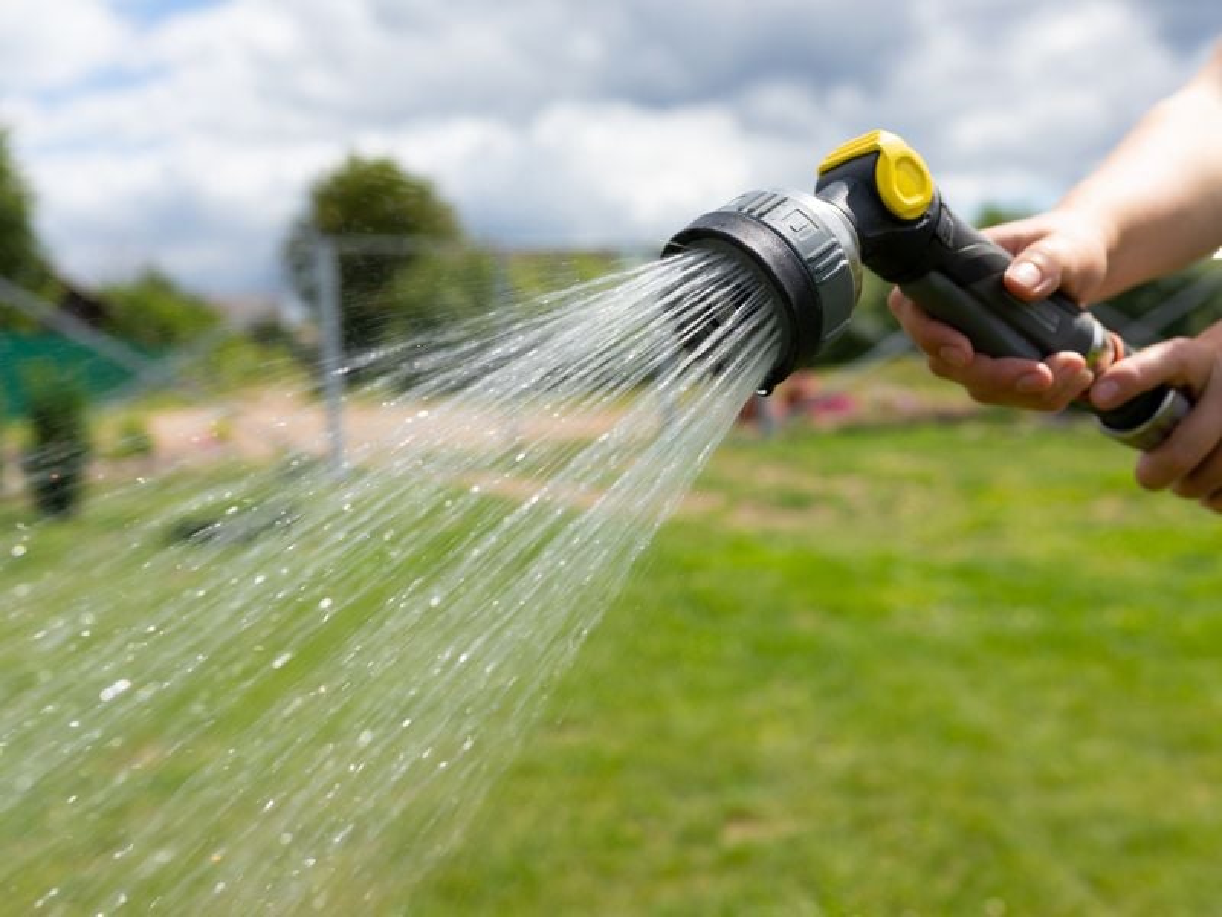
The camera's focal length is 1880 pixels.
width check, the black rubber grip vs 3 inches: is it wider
no

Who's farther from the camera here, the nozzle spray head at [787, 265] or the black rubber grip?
The black rubber grip lies farther out.

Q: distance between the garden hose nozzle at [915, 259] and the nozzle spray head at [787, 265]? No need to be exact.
My estimate is 4 inches.

